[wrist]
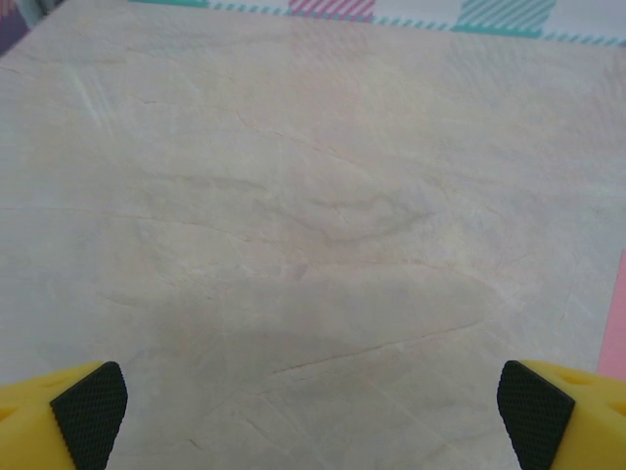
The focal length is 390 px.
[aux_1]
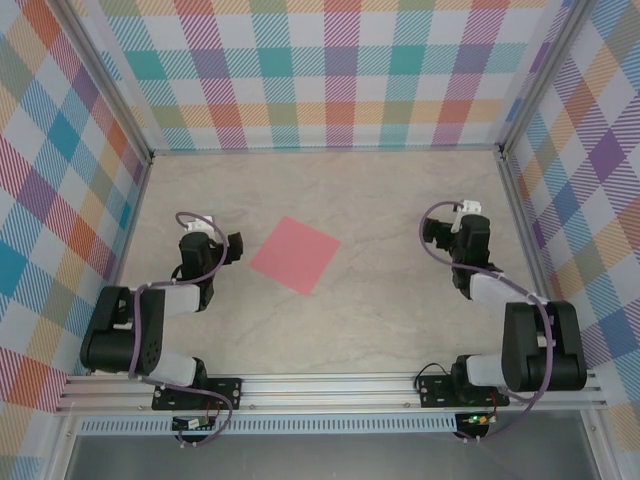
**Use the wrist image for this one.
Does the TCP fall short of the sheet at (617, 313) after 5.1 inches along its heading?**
No.

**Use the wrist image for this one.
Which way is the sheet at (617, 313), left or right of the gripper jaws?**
Right.

